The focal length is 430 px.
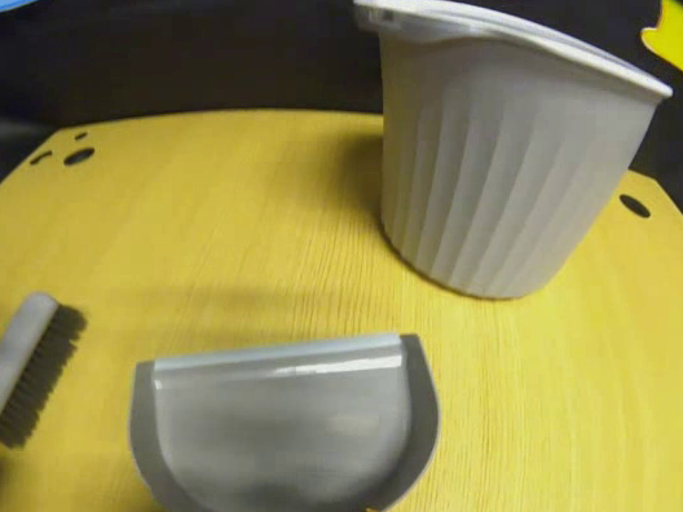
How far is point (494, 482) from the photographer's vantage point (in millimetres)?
230

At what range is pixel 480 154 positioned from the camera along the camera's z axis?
22.4 cm

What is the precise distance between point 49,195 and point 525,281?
0.515 metres

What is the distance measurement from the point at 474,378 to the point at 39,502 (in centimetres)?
33.3

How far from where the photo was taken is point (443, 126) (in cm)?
22.7

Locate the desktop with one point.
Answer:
(596, 415)

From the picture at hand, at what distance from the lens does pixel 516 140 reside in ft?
0.672

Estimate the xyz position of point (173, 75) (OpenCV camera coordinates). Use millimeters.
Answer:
(-186, -272, 450)

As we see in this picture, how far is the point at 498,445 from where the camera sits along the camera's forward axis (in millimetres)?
250

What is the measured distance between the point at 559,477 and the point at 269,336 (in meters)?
0.252

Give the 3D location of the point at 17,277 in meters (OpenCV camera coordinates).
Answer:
(-0.314, 0.006, 0.318)

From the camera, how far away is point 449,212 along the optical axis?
0.273m

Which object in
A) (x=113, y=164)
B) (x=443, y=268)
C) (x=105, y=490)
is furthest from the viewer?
(x=113, y=164)

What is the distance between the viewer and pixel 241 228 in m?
0.374

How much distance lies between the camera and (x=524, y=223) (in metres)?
0.251

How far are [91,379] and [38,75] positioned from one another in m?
0.455

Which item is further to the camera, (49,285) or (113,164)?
(113,164)

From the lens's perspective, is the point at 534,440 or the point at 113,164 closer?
the point at 534,440

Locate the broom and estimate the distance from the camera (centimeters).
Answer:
[4, 376], 18.6 centimeters
